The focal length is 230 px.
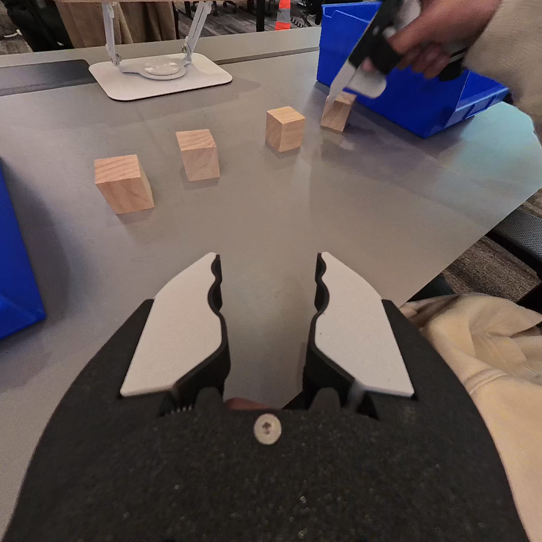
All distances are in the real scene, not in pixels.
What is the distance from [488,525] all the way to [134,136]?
429 mm

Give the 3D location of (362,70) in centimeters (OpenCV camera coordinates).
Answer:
(11.2, -24.6, 27.8)

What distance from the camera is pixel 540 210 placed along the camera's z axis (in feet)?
4.844

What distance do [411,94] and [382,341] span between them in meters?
0.446

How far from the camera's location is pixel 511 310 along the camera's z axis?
29.0cm

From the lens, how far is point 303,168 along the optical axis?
30.7cm

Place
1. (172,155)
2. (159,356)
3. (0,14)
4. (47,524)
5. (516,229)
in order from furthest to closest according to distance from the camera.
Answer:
1. (0,14)
2. (516,229)
3. (172,155)
4. (159,356)
5. (47,524)

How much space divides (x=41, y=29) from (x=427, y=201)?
6.054 feet

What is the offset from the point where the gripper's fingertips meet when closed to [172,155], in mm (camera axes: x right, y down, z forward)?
(-129, -143, 158)

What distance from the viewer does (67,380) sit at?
0.155 meters

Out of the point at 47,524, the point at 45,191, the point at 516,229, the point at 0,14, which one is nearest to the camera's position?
the point at 47,524

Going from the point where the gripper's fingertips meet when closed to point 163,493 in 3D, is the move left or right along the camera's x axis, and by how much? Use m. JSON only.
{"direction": "left", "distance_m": 0.018}

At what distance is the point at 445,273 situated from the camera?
3.788 feet

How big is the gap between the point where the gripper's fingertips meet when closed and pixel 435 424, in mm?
108

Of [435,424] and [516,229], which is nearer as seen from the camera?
[435,424]

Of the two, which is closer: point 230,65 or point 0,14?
point 230,65

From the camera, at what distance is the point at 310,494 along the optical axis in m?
0.040

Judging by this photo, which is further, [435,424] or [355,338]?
[355,338]

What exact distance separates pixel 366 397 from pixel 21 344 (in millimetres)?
233

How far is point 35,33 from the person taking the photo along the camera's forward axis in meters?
1.125

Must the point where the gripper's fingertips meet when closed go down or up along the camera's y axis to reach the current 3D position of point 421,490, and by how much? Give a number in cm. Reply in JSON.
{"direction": "down", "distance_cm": 4.9}

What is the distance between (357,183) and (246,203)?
152 millimetres

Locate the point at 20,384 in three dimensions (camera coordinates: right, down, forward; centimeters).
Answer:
(-16.8, 7.6, 15.2)

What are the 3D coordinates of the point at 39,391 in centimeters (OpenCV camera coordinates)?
(-15.4, 8.0, 15.1)

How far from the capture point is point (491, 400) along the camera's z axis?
18.1cm

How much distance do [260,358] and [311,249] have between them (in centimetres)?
11.8

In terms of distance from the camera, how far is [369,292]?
94mm
